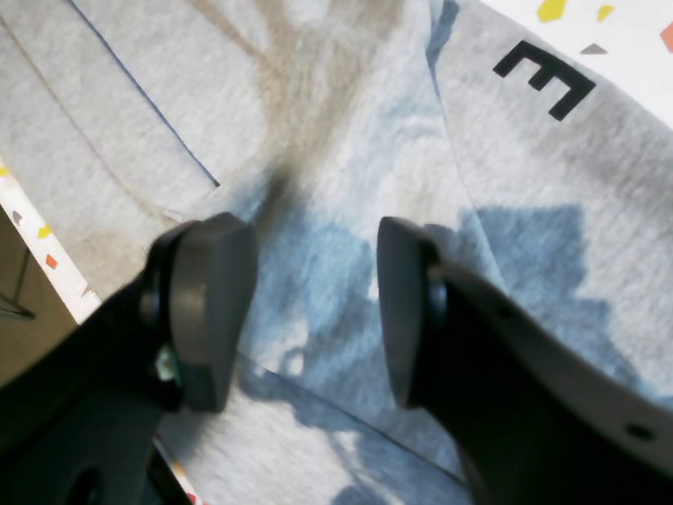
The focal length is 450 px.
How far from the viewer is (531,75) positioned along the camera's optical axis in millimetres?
216

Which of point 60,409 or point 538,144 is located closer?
point 60,409

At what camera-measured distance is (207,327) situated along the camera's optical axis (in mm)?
81

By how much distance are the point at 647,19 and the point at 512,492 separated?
0.765ft

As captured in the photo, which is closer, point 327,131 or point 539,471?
point 539,471

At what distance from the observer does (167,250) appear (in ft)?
0.275

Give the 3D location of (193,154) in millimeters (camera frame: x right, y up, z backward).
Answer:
(-75, 51, -230)

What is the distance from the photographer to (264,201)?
8.54 inches

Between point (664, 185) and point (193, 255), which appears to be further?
point (664, 185)

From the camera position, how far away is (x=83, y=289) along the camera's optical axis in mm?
226

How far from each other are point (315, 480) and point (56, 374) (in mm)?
165

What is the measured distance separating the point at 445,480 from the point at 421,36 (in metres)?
0.204

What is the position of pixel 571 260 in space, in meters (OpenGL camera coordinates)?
(0.101, -0.003, -0.203)

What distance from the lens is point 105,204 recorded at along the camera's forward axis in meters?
0.232

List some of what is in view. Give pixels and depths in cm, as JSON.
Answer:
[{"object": "grey cloth", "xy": [333, 167], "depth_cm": 20.8}]

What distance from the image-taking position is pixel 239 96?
9.07 inches

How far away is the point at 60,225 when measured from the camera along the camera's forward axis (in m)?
0.232

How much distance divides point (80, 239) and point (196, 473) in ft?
0.442
